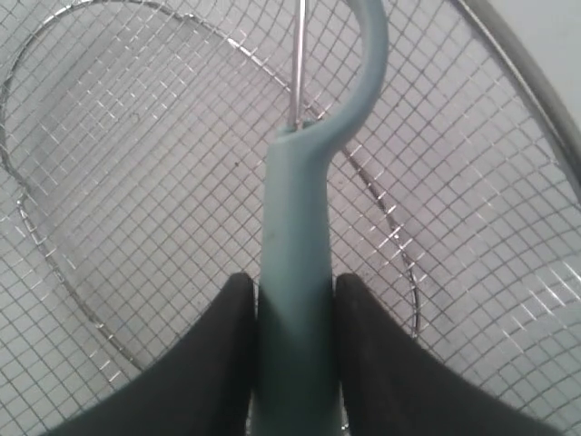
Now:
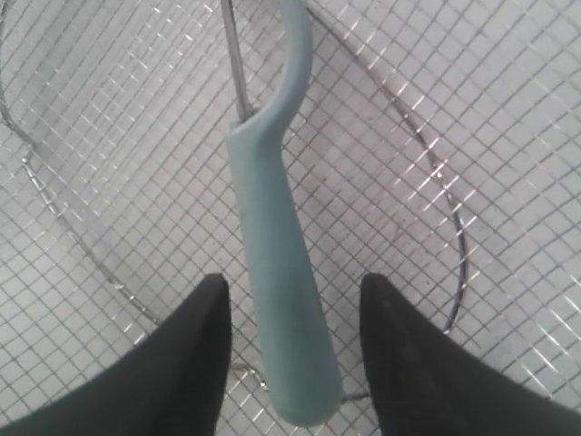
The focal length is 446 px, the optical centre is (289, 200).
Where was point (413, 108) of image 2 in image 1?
[375, 178]
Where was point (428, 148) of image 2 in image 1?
[387, 213]
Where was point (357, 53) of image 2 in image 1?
hidden
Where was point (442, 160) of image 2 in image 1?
[399, 224]
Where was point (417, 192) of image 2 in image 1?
[377, 250]
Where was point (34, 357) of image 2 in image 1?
[9, 392]
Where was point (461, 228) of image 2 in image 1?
[414, 284]
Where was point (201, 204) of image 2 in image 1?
[183, 252]
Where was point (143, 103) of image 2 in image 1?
[138, 157]
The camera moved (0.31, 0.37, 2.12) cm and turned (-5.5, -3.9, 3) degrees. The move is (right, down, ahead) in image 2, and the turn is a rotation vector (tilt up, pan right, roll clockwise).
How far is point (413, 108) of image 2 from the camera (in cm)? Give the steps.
Match in image 1: (375, 178)
Lens distortion: small
Corrected for the turn = (375, 178) rotated by (5.5, 3.9, -3) degrees = (406, 129)
Shift in y = 129 - 108 = 21 px
Pixels from centre = 129 - 200 = -71 px
Depth = (focal length * move down - pixels from centre * move ahead) / shift = (446 * 0.37 - (-71) * 2.12) / 21 = (165.02 - (-150.52)) / 21 = 315.54 / 21 = 15.0 cm
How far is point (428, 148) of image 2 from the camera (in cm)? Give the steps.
Match in image 1: (387, 213)
Lens distortion: small
Corrected for the turn = (387, 213) rotated by (5.5, 3.9, -3) degrees = (419, 164)
Shift in y = 164 - 148 = 16 px
Pixels from centre = 164 - 200 = -36 px
Depth = (focal length * move down - pixels from centre * move ahead) / shift = (446 * 0.37 - (-36) * 2.12) / 16 = (165.02 - (-76.32)) / 16 = 241.34 / 16 = 15.1 cm
